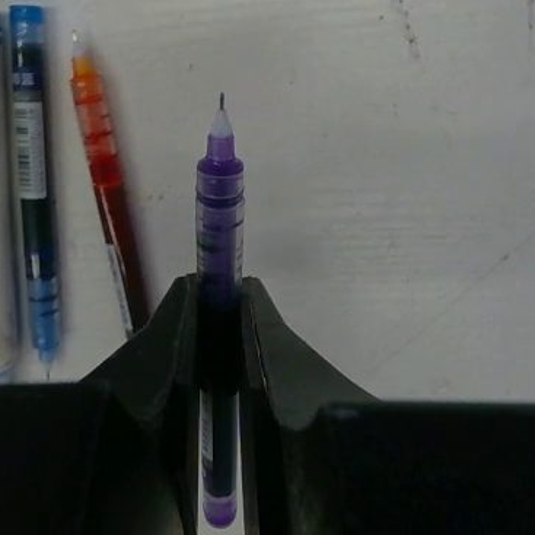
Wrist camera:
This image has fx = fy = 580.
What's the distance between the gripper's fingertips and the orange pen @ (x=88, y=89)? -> Roughly 6.6 cm
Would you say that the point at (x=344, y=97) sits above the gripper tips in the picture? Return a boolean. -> True
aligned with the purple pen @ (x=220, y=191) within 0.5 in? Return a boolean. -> False
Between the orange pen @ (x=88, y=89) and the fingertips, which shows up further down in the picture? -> The fingertips
